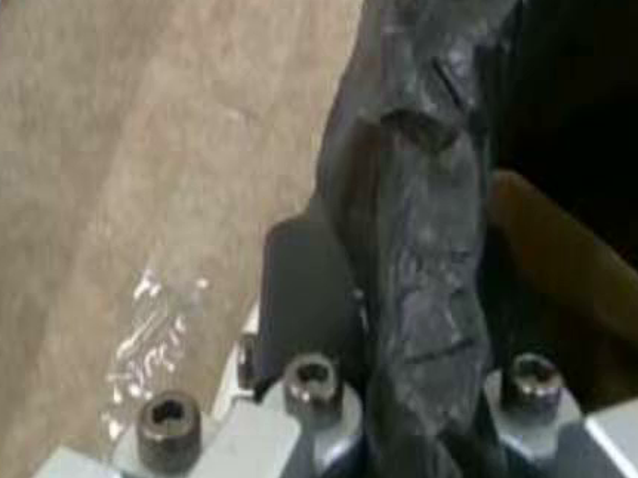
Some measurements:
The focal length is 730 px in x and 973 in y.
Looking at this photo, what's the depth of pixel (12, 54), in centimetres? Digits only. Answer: 60.9
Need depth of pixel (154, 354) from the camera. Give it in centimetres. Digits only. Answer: 52.3
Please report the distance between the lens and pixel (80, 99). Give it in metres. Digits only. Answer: 0.599
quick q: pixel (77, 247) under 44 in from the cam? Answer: yes
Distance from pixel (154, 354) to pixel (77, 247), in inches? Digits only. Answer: 3.5
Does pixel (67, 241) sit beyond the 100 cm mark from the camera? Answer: no
